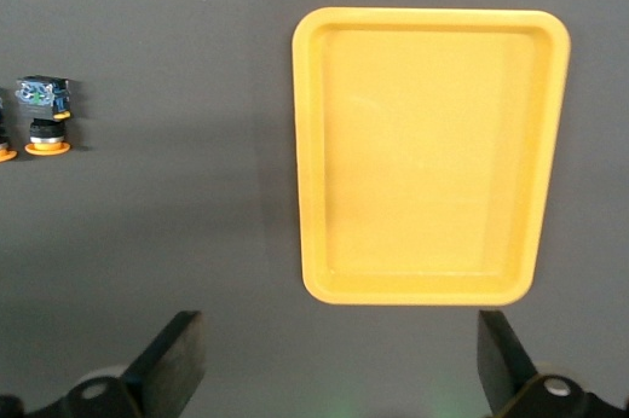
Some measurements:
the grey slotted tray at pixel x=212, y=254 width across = No grey slotted tray visible
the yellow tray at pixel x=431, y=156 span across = 269 millimetres
